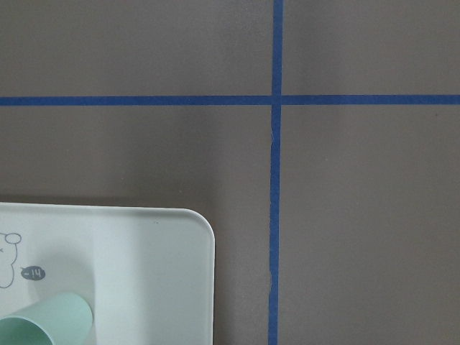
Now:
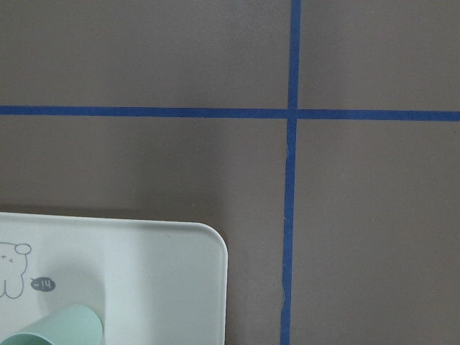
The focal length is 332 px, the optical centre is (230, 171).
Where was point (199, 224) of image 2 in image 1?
[187, 210]
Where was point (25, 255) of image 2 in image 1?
[15, 244]
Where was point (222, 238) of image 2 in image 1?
[209, 225]
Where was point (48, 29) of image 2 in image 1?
[35, 21]
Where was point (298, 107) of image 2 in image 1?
[282, 93]
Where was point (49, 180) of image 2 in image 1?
[38, 170]
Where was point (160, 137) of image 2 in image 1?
[147, 125]
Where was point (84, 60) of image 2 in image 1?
[71, 50]
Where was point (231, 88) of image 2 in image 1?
[216, 76]
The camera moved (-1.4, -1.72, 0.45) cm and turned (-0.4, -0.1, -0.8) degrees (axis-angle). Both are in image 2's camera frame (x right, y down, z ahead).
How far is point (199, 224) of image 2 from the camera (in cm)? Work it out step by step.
Same point in image 1: (187, 210)
Lens distortion: small
Without the rotation = (187, 210) rotated by (0.4, 0.1, 0.8) degrees = (187, 207)
Disparity in y = 207 - 224 = -17 px
Pixels from centre = 207 - 171 = 36 px
Depth = (focal length × move down - pixels from centre × move ahead) / disparity = (332 × (-1.72) - 36 × 0.45) / (-17) = (-571.04 - 16.2) / (-17) = -587.24 / (-17) = 34.5 cm
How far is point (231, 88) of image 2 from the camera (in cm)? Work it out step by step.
Same point in image 1: (216, 76)
Lens distortion: small
Without the rotation = (216, 76) rotated by (0.4, 0.1, 0.8) degrees = (218, 73)
Disparity in y = 73 - 88 = -15 px
Pixels from centre = 73 - 171 = -98 px
Depth = (focal length × move down - pixels from centre × move ahead) / disparity = (332 × (-1.72) - (-98) × 0.45) / (-15) = (-571.04 - (-44.1)) / (-15) = -526.94 / (-15) = 35.1 cm
